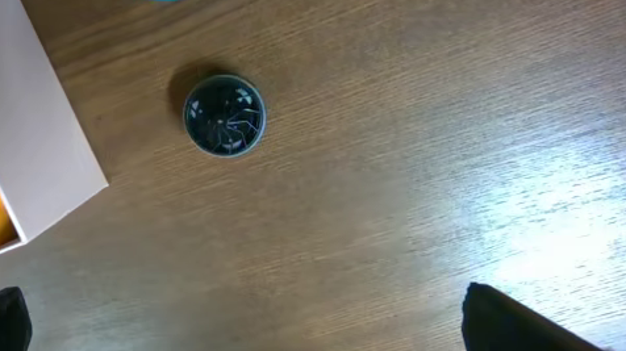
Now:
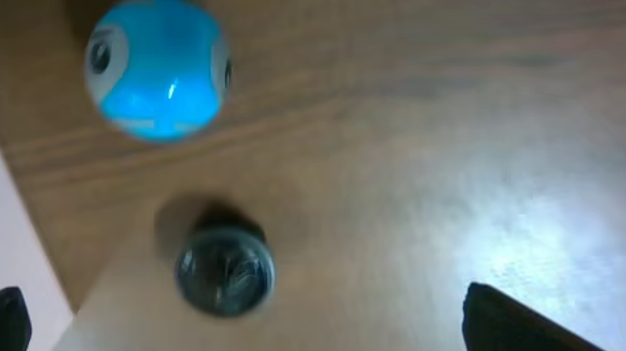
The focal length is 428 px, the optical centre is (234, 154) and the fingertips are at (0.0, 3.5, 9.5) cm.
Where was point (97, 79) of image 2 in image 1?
out of view
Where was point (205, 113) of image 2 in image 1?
out of view
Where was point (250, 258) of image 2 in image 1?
[243, 96]
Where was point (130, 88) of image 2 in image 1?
out of view
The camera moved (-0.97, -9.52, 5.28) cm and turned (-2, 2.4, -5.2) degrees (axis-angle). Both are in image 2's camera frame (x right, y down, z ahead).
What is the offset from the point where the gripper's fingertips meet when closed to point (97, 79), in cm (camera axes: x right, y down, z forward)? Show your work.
Match in image 1: out of view, so can't triangulate
Estimated depth ≈ 16.4 cm
Right of the camera = (x - centre x) * depth / focal length = (97 - 234) * 16.4 / 428 = -5.2 cm
Down from the camera = (y - centre y) * depth / focal length = (79 - 154) * 16.4 / 428 = -2.9 cm
Offset = (right, down, depth) - fingertips = (-5.2, -2.9, 16.4) - (0.0, 3.5, 9.5) = (-5.2, -6.4, 6.9) cm
Between the fingers? no
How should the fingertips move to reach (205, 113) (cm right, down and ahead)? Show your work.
Match in image 1: out of view, so can't triangulate
Estimated depth ≈ 17.4 cm
Right of the camera = (x - centre x) * depth / focal length = (205 - 234) * 17.4 / 428 = -1.2 cm
Down from the camera = (y - centre y) * depth / focal length = (113 - 154) * 17.4 / 428 = -1.7 cm
Offset = (right, down, depth) - fingertips = (-1.2, -1.7, 17.4) - (0.0, 3.5, 9.5) = (-1.2, -5.2, 7.9) cm
Between the fingers? no
